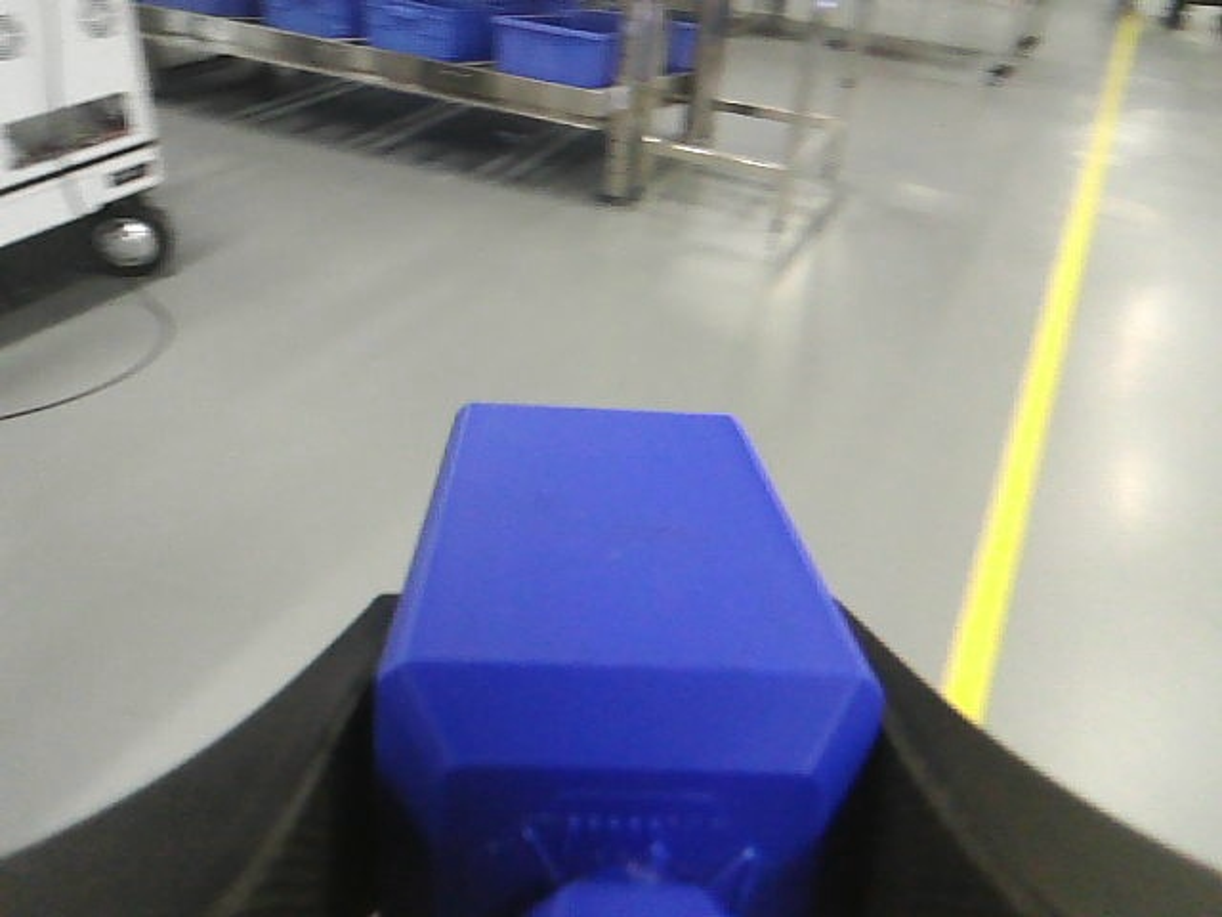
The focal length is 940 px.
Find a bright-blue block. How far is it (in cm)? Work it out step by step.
Position in the image: (631, 692)
Endpoints: (382, 661), (863, 661)
Apparent size = 863 - 382 = 481 px
True size ≈ 4.7 cm
Depth = focal length * true size / apparent size = 940 * 4.7 / 481 = 9.2 cm
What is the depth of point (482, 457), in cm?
12.9
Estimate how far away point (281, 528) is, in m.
1.632
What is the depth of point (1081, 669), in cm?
148.2
